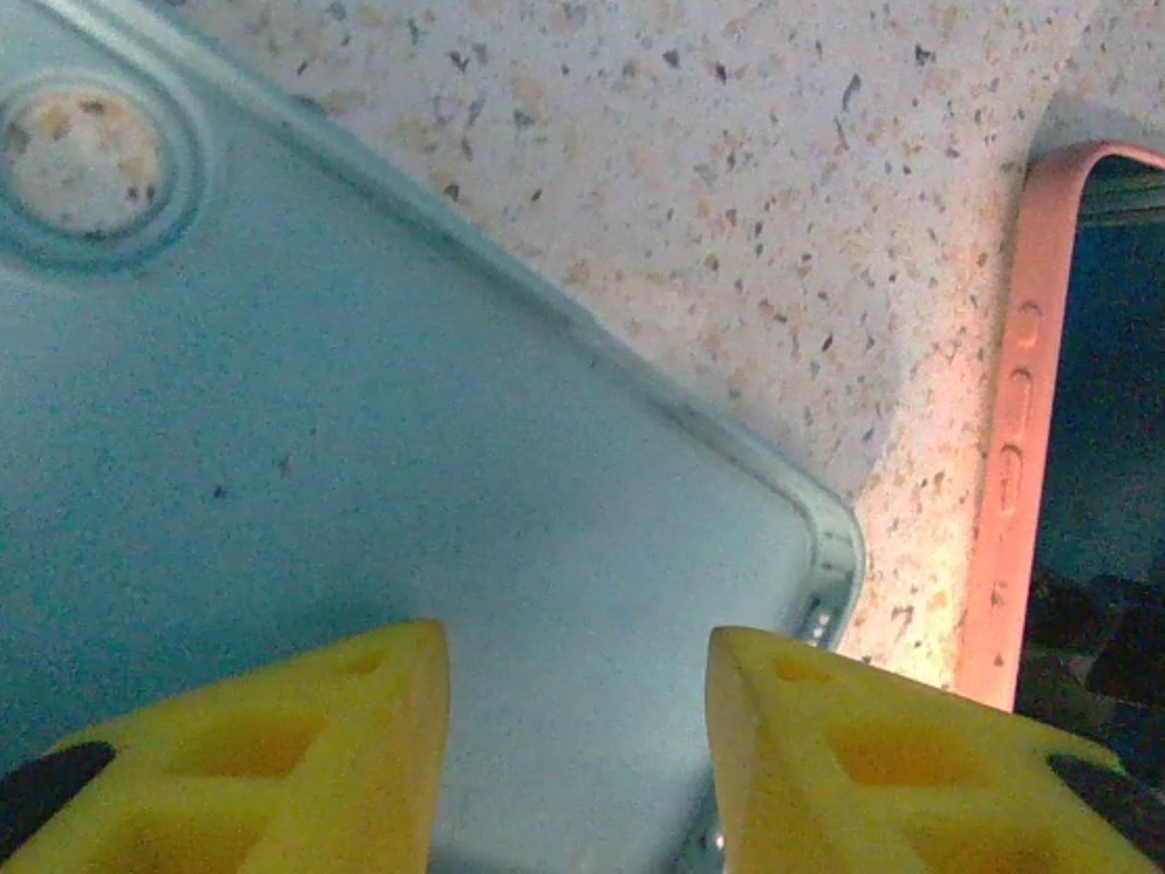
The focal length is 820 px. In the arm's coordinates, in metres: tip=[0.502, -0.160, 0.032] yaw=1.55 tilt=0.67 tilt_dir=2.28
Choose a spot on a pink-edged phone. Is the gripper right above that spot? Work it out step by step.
Pink-edged phone: at (1013, 477)
Spot straight below the gripper: (511, 623)
Error right in the picture: about 0.094 m
Error up in the picture: about 0.013 m
Picture right, in the arm's axes = (cos(yaw), sin(yaw)) = (cos(1.55), sin(1.55)) = (0.021, 1.000)
Picture up, in the arm's axes = (-sin(yaw), cos(yaw)) = (-1.000, 0.021)
Move = error right * picture right + error up * picture up = 0.094 * (0.021, 1.000) + 0.013 * (-1.000, 0.021) = (-0.011, 0.094) m
Goal = tip + move = (0.502, -0.160) + (-0.011, 0.094) = (0.491, -0.066) m
Length of the move = sqrt((-0.011)^2 + 0.094^2) = 0.095 m
Lined up (within 0.02 m)? 0.095 >= 0.02, so no
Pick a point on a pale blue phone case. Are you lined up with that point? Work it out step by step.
Pale blue phone case: at (314, 456)
Spot straight below the gripper: (511, 623)
Error right in the picture: about -0.026 m
Error up in the picture: about 0.024 m
Picture right, in the arm's axes = (cos(yaw), sin(yaw)) = (cos(1.55), sin(1.55)) = (0.021, 1.000)
Picture up, in the arm's axes = (-sin(yaw), cos(yaw)) = (-1.000, 0.021)
Move = error right * picture right + error up * picture up = -0.026 * (0.021, 1.000) + 0.024 * (-1.000, 0.021) = (-0.025, -0.025) m
Goal = tip + move = (0.502, -0.160) + (-0.025, -0.025) = (0.477, -0.185) m
Length of the move = sqrt((-0.025)^2 + (-0.025)^2) = 0.035 m
Lined up (within 0.02 m)? 0.035 >= 0.02, so no
